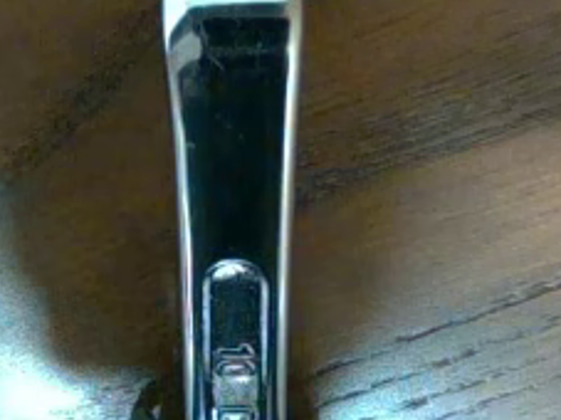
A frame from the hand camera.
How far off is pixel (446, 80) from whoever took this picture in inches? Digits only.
3.1
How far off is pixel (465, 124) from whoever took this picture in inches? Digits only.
3.1
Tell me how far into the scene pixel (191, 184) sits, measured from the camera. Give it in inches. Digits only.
3.0
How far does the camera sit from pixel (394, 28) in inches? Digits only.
3.0
